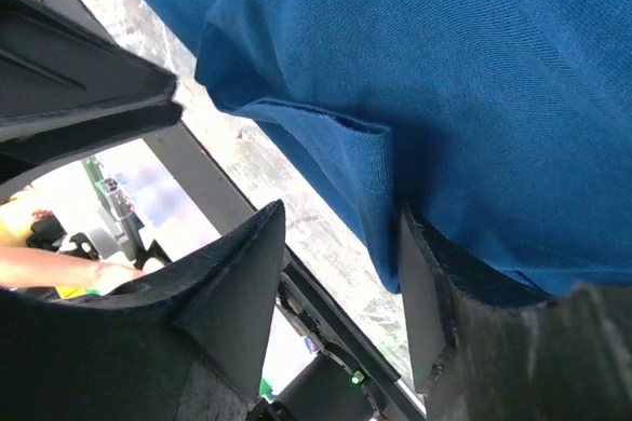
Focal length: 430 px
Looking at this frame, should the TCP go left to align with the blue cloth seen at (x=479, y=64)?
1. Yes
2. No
2. No
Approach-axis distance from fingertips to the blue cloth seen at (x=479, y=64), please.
1.3 cm.
